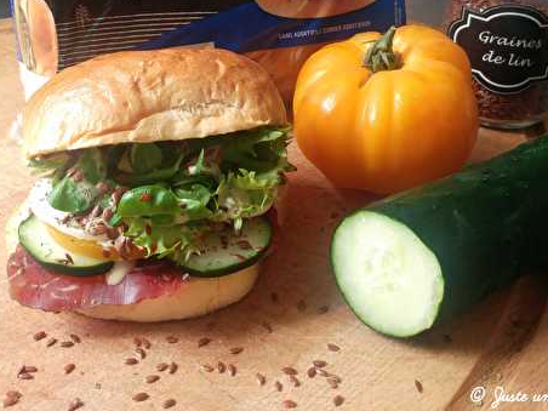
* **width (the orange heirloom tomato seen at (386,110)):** 8.3 cm
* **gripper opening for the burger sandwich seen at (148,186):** 11.6 cm
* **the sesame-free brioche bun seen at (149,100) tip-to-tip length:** 10.2 cm
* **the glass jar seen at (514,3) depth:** 53.8 cm
